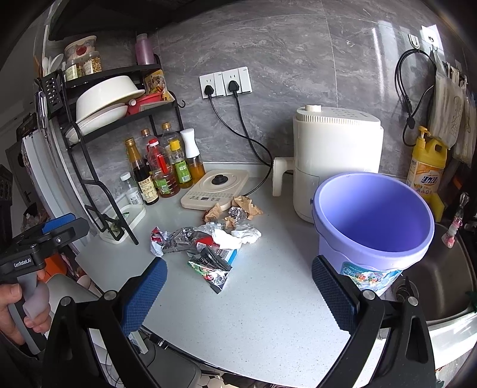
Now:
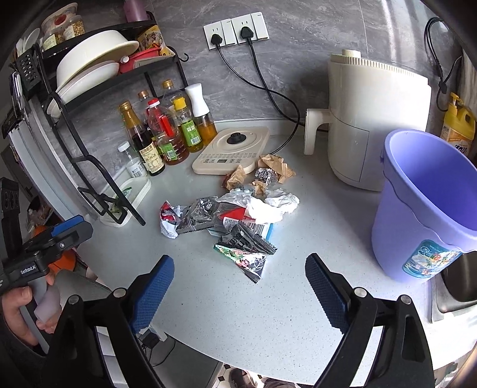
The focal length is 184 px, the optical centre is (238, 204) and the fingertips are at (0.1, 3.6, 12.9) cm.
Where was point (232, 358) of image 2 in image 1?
[193, 348]
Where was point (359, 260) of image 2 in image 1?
[305, 282]
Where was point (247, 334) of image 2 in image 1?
[206, 330]
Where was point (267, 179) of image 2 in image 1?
[237, 216]
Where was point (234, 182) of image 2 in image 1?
[211, 217]
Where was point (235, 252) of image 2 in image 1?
[203, 268]
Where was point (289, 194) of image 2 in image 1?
[252, 228]
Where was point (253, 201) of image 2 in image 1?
[217, 231]
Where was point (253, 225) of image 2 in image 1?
[220, 250]
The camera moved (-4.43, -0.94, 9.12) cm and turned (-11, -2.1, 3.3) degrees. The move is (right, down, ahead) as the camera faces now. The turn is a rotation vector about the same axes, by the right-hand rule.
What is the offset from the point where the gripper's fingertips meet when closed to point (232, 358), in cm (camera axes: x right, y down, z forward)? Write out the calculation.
Same point in image 1: (193, 348)
Lens distortion: noticeable, but triangulation still works here
Without the rotation = (193, 348) rotated by (11, 2.1, -3.3) degrees = (211, 299)
Shift in y = 299 − 358 = -59 px
Pixels from centre = 299 − 204 = 95 px
Depth = (focal length × move down − pixels from centre × move ahead) / shift = (184 × (-0.94) − 95 × 9.12) / (-59) = (-172.96 − 866.4) / (-59) = -1039.36 / (-59) = 17.6 cm
Right of the camera ≈ -0.8 cm
Down from the camera ≈ 20.0 cm
From the fingertips = (right, down, depth) − fingertips = (-0.8, 20.0, 17.6) − (0.1, 3.6, 12.9) = (-0.9, 16.4, 4.7) cm
Would the fingertips close on that exact spot? no
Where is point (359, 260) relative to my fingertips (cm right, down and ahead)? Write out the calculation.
Same point in image 1: (305, 282)
Lens distortion: too large to triangulate
Depth by eye ≈ 22.8 cm
Right of the camera ≈ 18.6 cm
Down from the camera ≈ 8.6 cm
From the fingertips = (right, down, depth) − fingertips = (18.6, 8.6, 22.8) − (0.1, 3.6, 12.9) = (18.5, 5.0, 9.9) cm
Would the fingertips close on that exact spot? no
